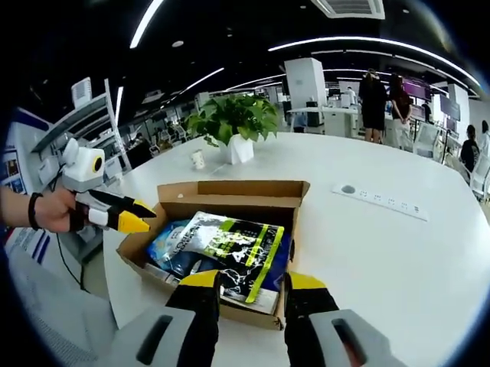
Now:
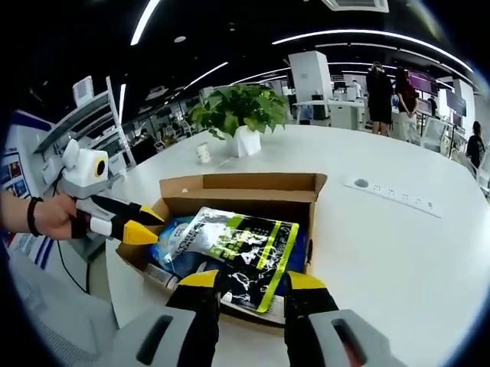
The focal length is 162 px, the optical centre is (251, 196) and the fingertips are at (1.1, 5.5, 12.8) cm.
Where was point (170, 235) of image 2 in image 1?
[167, 238]
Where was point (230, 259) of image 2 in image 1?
[222, 257]
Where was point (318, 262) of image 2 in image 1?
[303, 262]
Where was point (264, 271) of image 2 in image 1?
[252, 268]
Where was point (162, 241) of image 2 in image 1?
[159, 243]
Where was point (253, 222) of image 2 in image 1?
[243, 225]
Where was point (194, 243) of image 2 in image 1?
[190, 244]
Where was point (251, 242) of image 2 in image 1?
[241, 243]
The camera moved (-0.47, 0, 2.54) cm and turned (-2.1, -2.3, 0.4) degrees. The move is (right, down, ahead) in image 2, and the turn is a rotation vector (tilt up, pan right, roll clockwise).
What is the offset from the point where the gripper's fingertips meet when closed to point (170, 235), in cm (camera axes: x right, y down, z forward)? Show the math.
In image 1: (167, 238)
Lens distortion: too large to triangulate
Estimated depth ~ 28.0 cm
Right of the camera ~ -15.7 cm
Down from the camera ~ 7.7 cm
From the fingertips = (right, down, depth) - fingertips = (-15.7, 7.7, 28.0) - (1.1, 5.5, 12.8) = (-16.8, 2.2, 15.2) cm
Between the fingers? no
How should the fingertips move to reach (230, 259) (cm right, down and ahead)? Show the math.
In image 1: (222, 257)
Lens distortion: small
With the camera's turn undone = (222, 257) rotated by (2.1, 2.3, -0.4) degrees = (229, 250)
Shift in y = 250 - 259 = -9 px, too small to triangulate
Estimated depth ~ 17.3 cm
Right of the camera ~ -2.4 cm
Down from the camera ~ 7.2 cm
From the fingertips = (right, down, depth) - fingertips = (-2.4, 7.2, 17.3) - (1.1, 5.5, 12.8) = (-3.5, 1.7, 4.5) cm
Between the fingers? no
